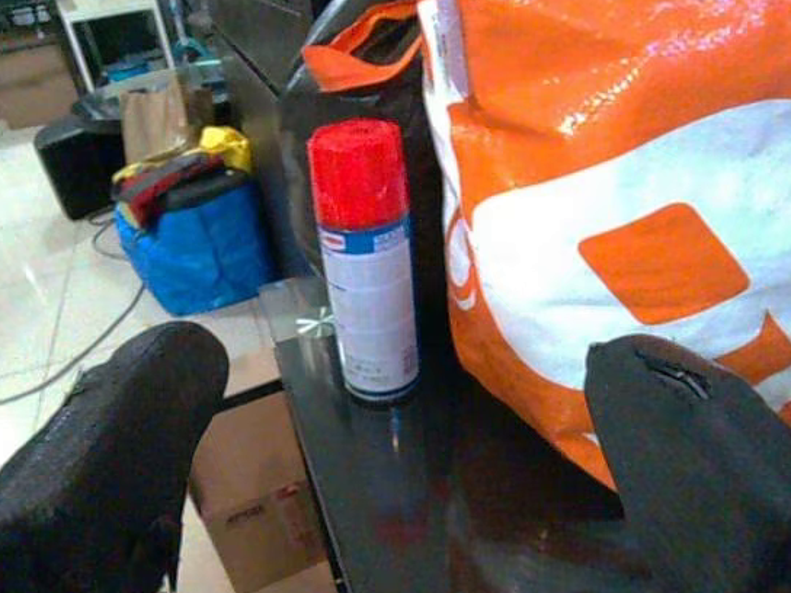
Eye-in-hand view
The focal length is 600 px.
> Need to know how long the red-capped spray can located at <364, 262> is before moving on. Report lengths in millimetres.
I make the red-capped spray can located at <364, 262> about 197 millimetres.
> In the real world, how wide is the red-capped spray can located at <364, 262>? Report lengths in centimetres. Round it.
I'd estimate 6 centimetres.
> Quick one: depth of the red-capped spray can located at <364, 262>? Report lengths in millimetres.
Depth: 372 millimetres.
